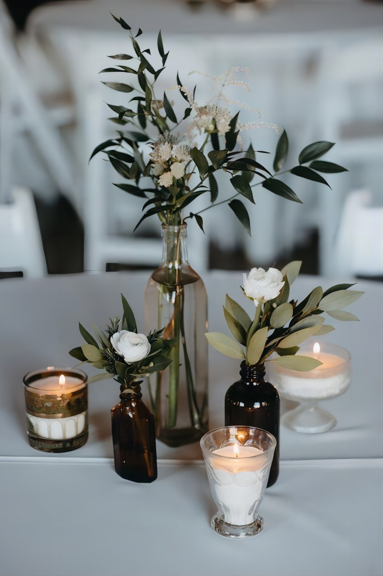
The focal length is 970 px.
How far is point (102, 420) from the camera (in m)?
1.22
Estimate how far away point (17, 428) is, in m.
1.20
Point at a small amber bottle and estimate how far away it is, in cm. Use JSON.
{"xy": [133, 439], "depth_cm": 105.3}
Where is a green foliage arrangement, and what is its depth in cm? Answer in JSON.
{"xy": [182, 153], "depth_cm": 105.3}
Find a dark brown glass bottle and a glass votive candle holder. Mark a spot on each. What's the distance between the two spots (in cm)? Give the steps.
Dark brown glass bottle: at (254, 408), depth ≈ 104.0 cm
Glass votive candle holder: at (237, 476), depth ≈ 95.7 cm
Difference across the image ≈ 6.2 cm
Depth difference = 104.0 − 95.7 = 8.3 cm
Total distance = √(difference across the image² + depth difference²) = √(6.2² + 8.3²) = 10.4 cm
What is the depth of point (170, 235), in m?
1.10
